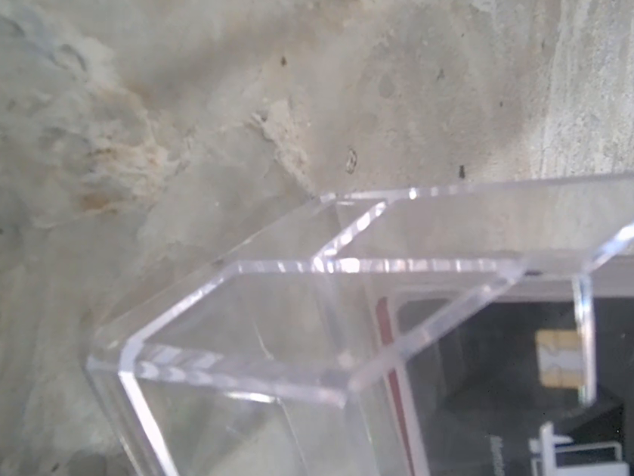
Input: Give me the depth of the surface at x=7, y=82.
Output: Roughly 2.8 inches.
Input: Depth check: is the surface at x=351, y=98 in front of the surface at x=31, y=119 from the camera's point of view? Yes or no?
Output: No.
Input: Which is the far one, the surface at x=227, y=191 or the surface at x=38, y=61?
Output: The surface at x=227, y=191.
Input: Depth estimate for the black VIP card at x=607, y=474, please.
Output: Roughly 3.6 inches.
